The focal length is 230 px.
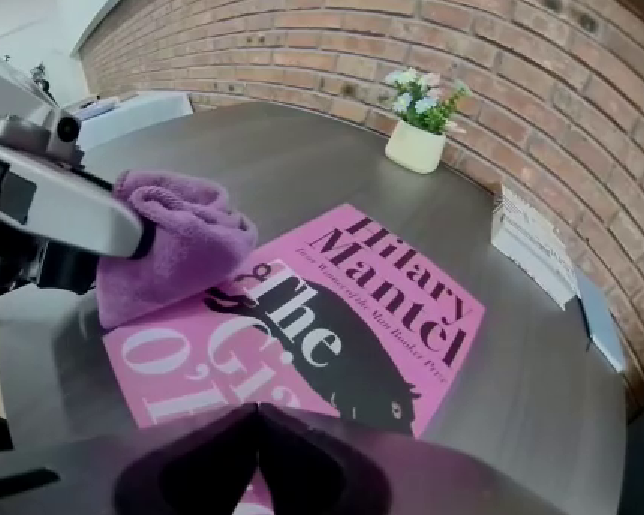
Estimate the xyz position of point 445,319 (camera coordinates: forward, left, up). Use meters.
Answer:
(0.164, -0.094, -0.043)

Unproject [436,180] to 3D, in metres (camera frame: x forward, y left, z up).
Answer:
(0.448, -0.229, 0.153)

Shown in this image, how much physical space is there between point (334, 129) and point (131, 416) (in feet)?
2.11

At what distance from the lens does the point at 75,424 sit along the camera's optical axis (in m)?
0.06

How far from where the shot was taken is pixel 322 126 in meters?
0.56

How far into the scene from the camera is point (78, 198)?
0.186 feet

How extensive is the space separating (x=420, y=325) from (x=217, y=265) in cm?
13.7

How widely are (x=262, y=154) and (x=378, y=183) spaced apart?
194 millimetres

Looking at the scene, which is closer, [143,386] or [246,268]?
[143,386]

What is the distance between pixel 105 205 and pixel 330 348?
0.13 m

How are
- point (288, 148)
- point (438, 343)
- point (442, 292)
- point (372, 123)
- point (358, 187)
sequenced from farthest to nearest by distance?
point (372, 123) → point (288, 148) → point (358, 187) → point (442, 292) → point (438, 343)

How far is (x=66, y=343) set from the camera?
3.33 inches

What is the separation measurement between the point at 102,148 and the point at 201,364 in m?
0.59

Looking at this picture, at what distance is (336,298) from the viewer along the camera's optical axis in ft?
0.50

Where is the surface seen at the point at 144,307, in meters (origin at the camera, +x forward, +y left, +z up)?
(0.094, 0.094, -0.025)

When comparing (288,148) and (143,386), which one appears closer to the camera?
(143,386)

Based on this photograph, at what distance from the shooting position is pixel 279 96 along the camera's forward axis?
68.3 cm

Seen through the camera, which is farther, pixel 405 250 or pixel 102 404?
pixel 405 250

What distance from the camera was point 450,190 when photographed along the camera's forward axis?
0.43 m

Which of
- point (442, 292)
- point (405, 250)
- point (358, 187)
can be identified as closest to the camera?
point (442, 292)

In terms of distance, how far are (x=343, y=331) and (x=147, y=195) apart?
5.05 inches

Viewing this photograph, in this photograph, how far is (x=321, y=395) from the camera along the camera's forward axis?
0.11m

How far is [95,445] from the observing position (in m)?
0.03
